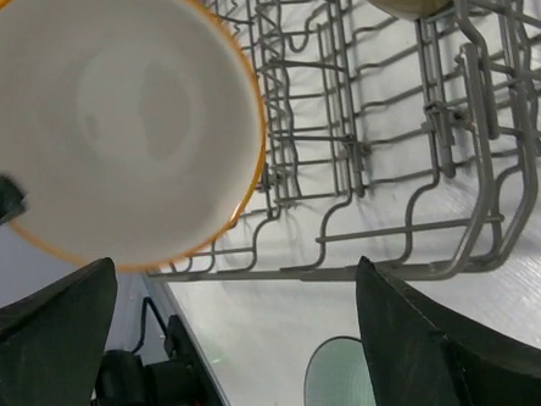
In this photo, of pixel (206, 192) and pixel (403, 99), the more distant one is pixel (403, 99).
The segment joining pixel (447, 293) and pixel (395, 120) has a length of 12.7 cm.
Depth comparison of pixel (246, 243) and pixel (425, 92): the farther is pixel (246, 243).
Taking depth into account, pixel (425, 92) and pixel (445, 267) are 15.8 cm apart.
